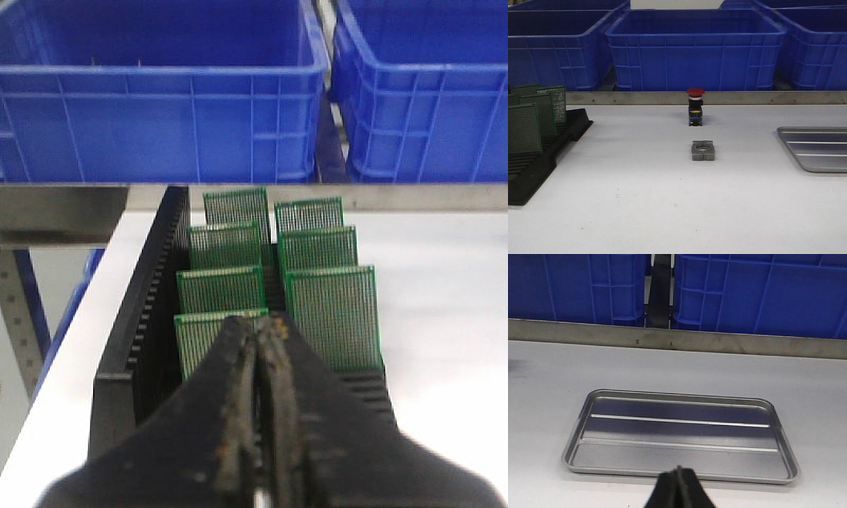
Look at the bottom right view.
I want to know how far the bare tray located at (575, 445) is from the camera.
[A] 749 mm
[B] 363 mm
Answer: B
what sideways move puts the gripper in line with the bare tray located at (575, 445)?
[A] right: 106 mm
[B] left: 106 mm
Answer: B
